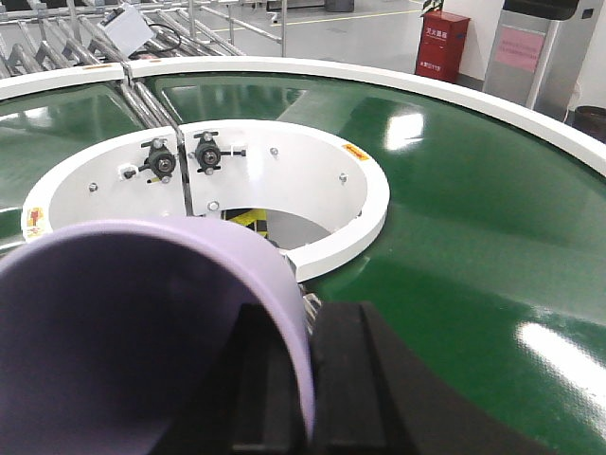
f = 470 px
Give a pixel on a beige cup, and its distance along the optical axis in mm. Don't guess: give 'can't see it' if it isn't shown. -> can't see it
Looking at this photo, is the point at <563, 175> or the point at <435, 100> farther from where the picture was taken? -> the point at <435, 100>
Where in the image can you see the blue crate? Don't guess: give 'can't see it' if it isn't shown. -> can't see it
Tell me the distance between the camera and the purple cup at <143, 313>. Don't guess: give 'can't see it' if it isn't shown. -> 168 millimetres
